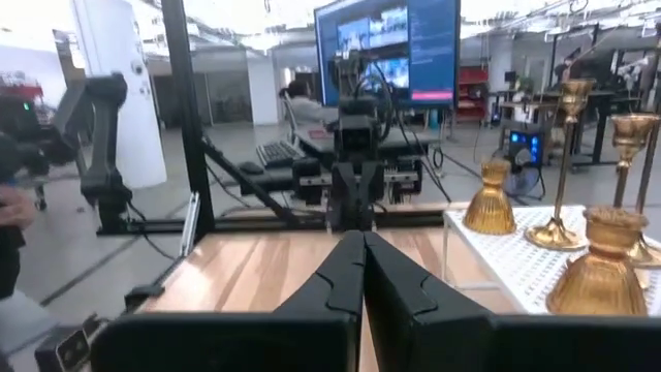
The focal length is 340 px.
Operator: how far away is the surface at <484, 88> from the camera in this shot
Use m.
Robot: 4.558 meters
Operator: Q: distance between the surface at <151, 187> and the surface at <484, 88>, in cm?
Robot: 443.3 centimeters
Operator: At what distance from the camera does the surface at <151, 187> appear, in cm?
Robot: 383.4 centimeters
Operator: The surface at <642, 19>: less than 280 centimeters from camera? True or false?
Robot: false
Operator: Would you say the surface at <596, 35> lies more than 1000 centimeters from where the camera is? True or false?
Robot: false
